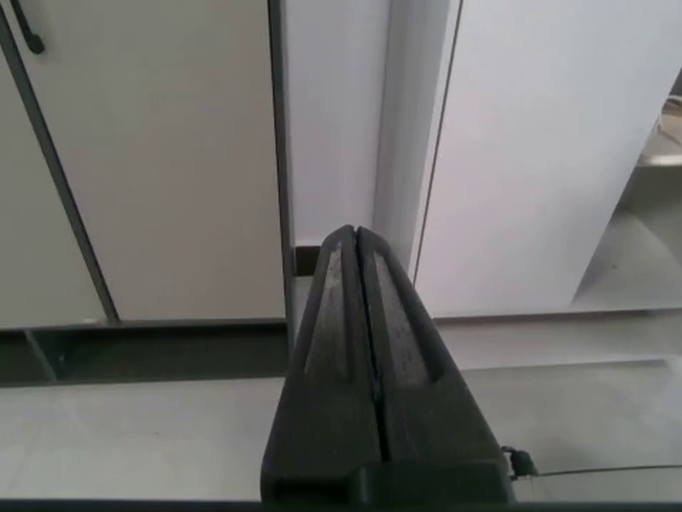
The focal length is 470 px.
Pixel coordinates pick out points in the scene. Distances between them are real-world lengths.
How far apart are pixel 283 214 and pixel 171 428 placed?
1.254ft

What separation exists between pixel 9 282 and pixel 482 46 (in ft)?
2.098

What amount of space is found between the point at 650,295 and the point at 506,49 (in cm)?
49.8

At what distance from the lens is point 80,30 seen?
42.6 cm

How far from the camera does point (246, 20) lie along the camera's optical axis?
0.440 m

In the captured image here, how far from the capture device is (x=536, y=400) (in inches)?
30.03

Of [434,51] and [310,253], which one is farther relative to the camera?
[310,253]

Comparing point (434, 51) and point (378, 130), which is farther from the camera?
point (378, 130)

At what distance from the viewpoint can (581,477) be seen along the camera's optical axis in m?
0.667

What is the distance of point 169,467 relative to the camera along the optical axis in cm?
64.3

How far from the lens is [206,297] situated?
0.641m

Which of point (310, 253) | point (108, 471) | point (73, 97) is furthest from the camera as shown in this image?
point (310, 253)

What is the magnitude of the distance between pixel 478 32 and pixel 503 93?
2.88 inches

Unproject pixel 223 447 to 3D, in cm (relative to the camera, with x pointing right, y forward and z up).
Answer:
(-17.3, 67.0, -28.2)

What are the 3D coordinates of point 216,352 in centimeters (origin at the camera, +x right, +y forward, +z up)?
(-21.1, 77.3, -16.2)

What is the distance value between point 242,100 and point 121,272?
0.939 feet

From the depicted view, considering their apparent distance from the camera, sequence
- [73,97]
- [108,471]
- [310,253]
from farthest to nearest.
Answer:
1. [310,253]
2. [108,471]
3. [73,97]

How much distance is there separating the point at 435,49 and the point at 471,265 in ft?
0.951

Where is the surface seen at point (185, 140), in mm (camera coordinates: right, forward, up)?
(-171, 502, 127)

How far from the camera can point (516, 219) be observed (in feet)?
2.015

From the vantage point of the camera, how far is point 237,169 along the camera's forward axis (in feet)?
1.743

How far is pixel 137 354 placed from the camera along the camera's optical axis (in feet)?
2.488

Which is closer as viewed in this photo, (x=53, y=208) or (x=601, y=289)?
(x=53, y=208)
